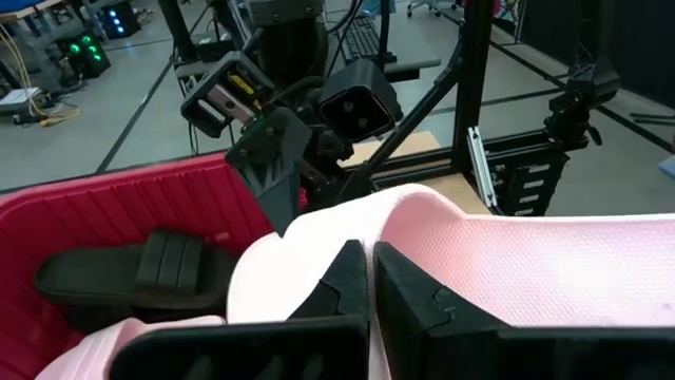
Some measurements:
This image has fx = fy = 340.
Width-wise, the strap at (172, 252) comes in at 75 millimetres.
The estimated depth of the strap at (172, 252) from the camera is 482 millimetres.
